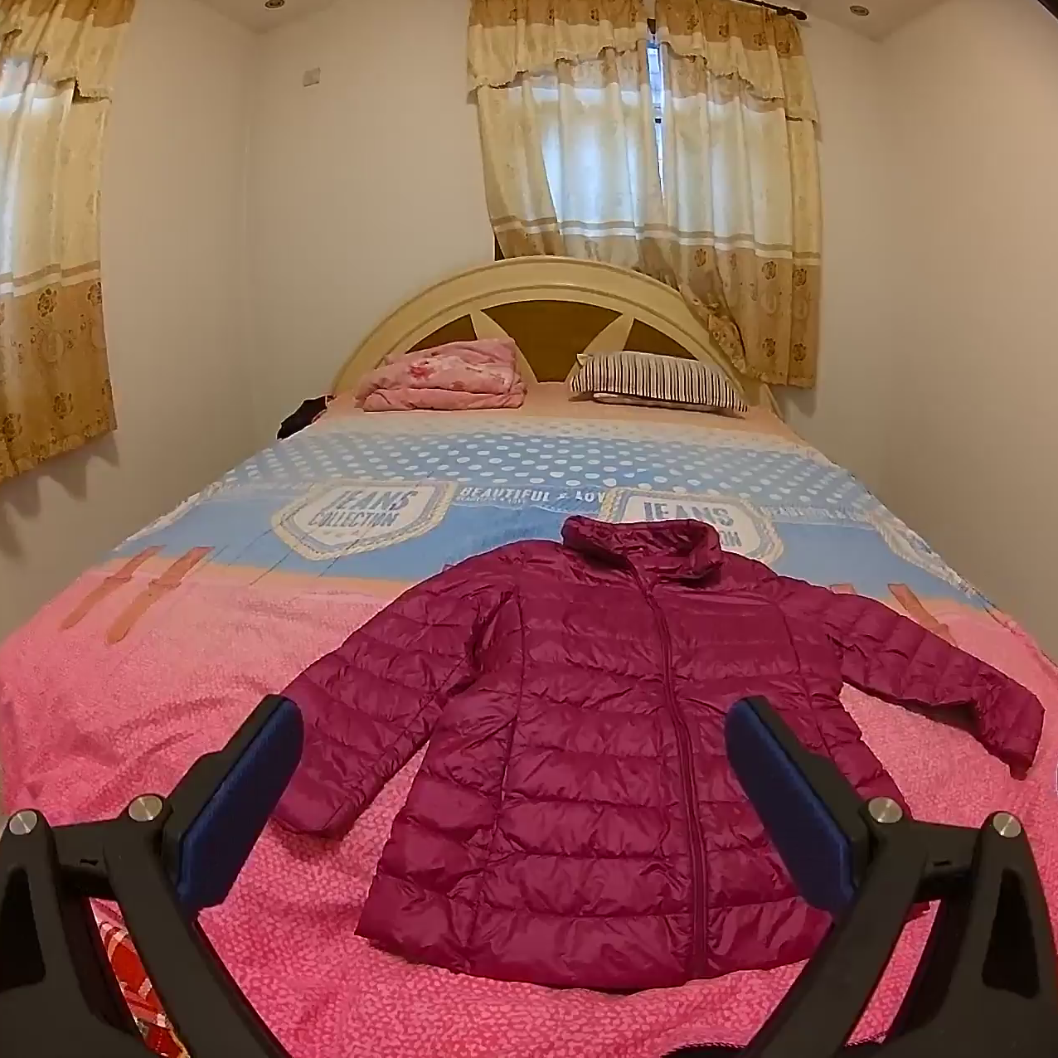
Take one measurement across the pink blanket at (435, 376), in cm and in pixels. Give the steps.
Real size ≈ 56.9 cm
Edge pixels: (360, 380), (519, 372)
Apparent size = √((519 − 360)² + (380 − 372)²) = 159 px
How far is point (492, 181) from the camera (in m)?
1.679
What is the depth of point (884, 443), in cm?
191.6
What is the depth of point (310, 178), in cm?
174.5
